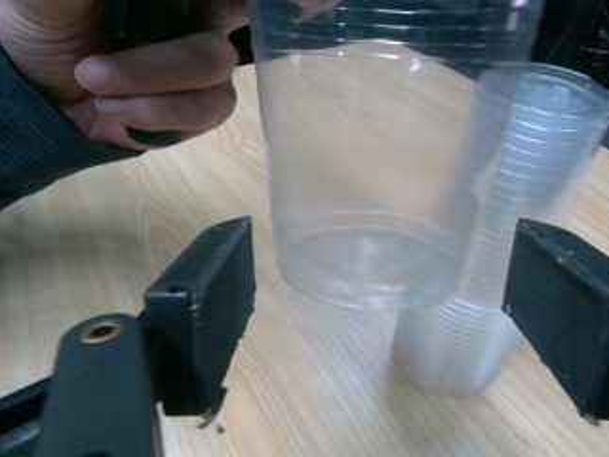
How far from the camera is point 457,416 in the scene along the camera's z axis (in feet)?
0.782

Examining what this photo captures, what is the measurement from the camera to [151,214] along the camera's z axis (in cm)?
38.0

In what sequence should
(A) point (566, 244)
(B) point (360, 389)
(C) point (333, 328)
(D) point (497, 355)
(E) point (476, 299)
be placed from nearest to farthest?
(A) point (566, 244) → (E) point (476, 299) → (D) point (497, 355) → (B) point (360, 389) → (C) point (333, 328)

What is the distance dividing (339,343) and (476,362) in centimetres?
9.1

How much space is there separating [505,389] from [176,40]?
259 millimetres

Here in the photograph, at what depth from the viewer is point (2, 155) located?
0.678 ft

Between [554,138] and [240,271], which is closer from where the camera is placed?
[240,271]

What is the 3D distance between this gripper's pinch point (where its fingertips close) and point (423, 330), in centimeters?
13.1

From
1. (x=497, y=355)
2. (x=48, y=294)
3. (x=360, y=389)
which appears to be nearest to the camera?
(x=497, y=355)

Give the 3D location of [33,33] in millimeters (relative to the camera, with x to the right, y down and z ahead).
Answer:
(-99, -71, 159)

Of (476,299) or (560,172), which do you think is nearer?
(560,172)

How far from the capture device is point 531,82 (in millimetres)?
151

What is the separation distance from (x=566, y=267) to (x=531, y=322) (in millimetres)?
19

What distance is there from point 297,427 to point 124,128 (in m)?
0.183

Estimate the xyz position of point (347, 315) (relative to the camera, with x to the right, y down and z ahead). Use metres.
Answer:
(0.031, 0.062, 0.294)

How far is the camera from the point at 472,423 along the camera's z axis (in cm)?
23.4

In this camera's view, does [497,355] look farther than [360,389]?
No

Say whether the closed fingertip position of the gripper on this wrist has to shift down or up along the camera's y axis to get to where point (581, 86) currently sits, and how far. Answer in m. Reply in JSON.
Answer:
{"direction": "up", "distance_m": 0.063}

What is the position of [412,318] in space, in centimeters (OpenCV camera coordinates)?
(6.2, 5.2, 23.2)

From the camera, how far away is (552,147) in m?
0.140

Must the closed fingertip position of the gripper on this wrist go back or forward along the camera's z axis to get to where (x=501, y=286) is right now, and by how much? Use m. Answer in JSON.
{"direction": "forward", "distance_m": 0.067}

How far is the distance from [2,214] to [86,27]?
0.299m

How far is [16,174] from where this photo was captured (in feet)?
0.707

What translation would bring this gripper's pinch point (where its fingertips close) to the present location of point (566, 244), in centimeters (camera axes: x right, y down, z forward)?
(3.7, -0.5, -2.8)

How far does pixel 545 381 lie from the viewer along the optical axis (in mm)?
250

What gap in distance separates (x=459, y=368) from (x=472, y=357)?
1.3 centimetres

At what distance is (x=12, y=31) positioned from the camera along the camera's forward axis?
16.2 cm
